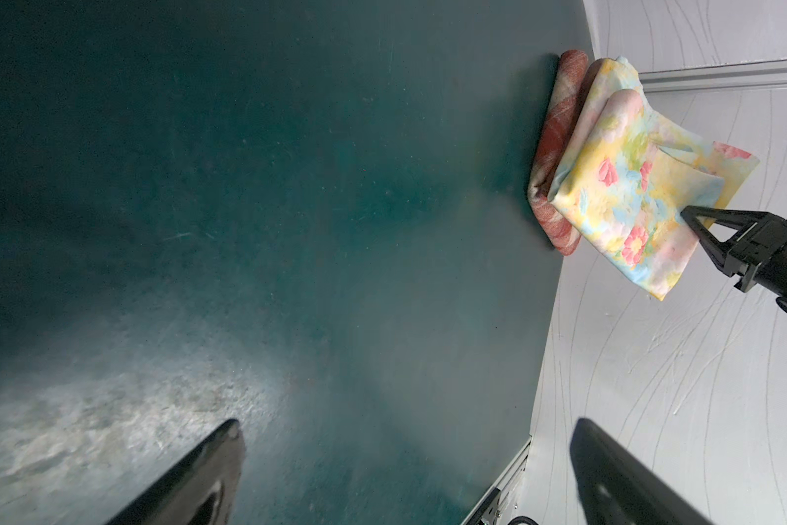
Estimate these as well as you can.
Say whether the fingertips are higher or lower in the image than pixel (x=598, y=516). Higher
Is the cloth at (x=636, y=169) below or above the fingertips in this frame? Above
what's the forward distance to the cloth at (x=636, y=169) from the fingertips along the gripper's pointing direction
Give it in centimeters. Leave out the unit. 34.5
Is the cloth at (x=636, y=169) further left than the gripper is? No
